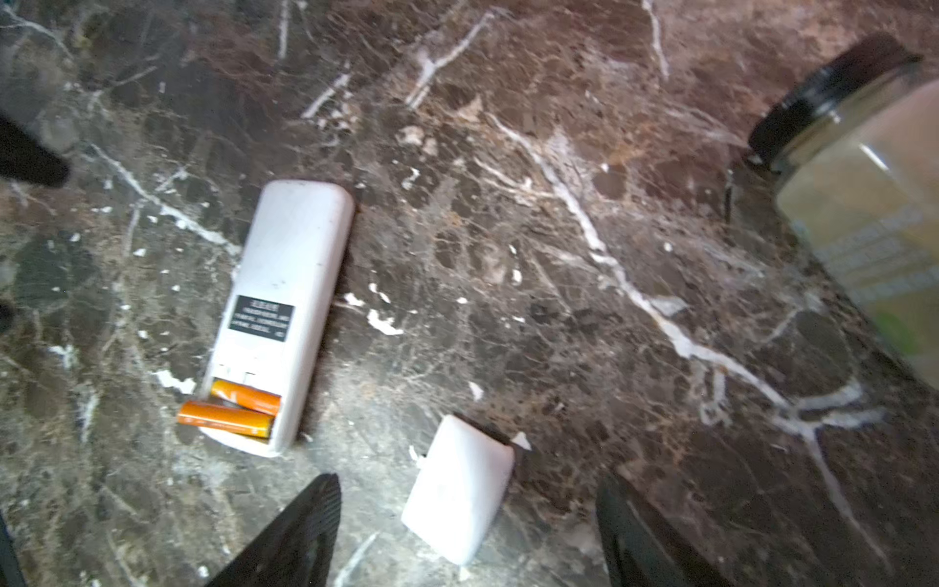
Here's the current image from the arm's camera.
Edge to edge, how wide is the loose white battery cover in millimetres? Number only. -> 37
i need the depth for the loose white battery cover
I need it in millimetres. Number only. -> 140
distance the loose white battery cover near (458, 507) and the black lid near (820, 96)
I need it in millimetres. Number only. -> 191
